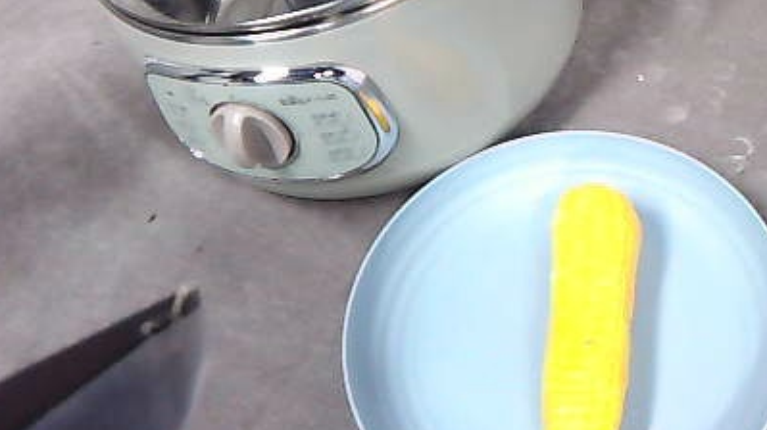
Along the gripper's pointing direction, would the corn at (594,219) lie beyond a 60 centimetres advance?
no
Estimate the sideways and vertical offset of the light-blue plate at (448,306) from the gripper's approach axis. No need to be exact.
left 3 centimetres; down 15 centimetres
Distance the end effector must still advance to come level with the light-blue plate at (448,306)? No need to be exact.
roughly 24 centimetres
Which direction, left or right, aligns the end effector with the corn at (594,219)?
right
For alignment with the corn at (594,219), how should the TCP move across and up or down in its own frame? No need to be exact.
right 4 centimetres; down 10 centimetres
